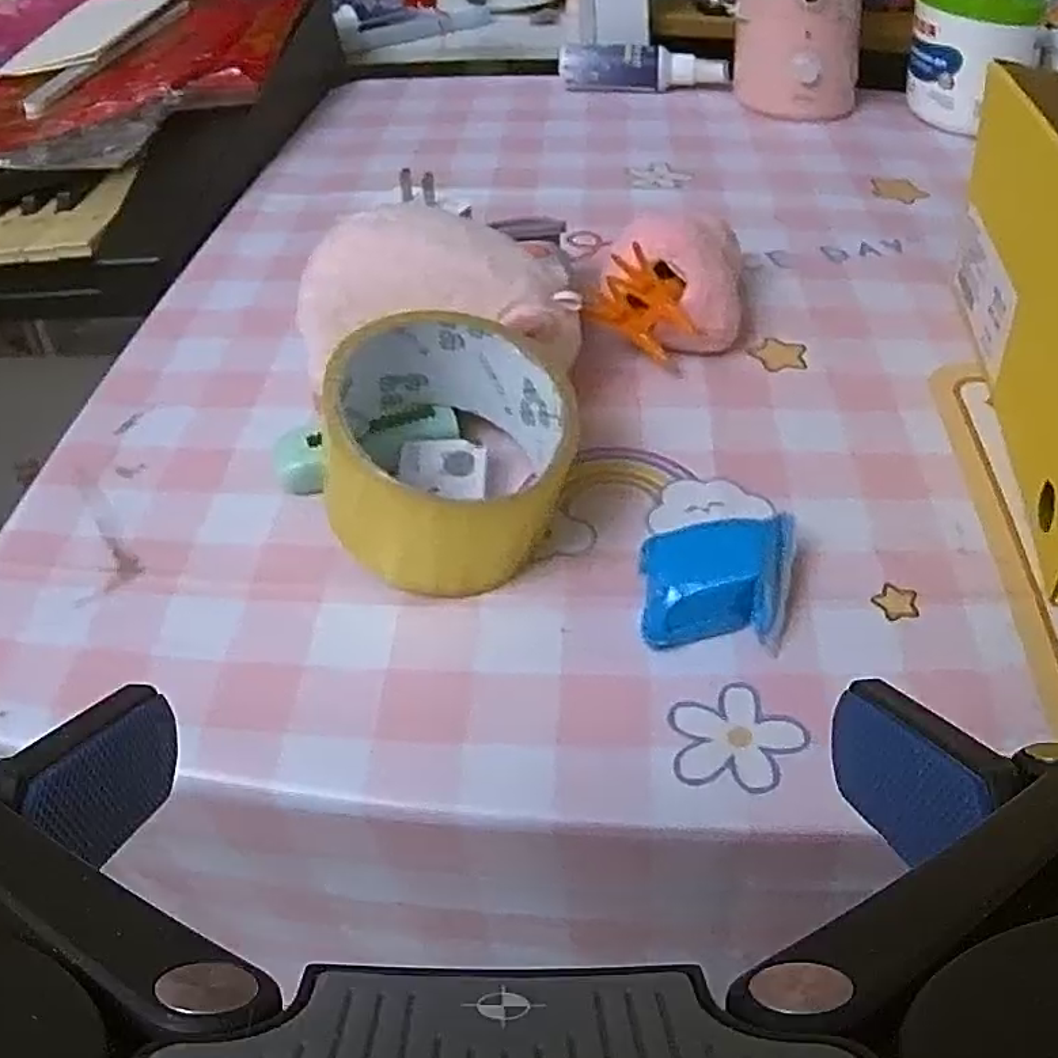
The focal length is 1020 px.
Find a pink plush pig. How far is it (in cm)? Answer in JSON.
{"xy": [386, 260], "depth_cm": 37.2}
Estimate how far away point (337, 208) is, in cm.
56.4
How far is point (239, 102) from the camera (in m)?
0.599
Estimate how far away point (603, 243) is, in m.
0.514
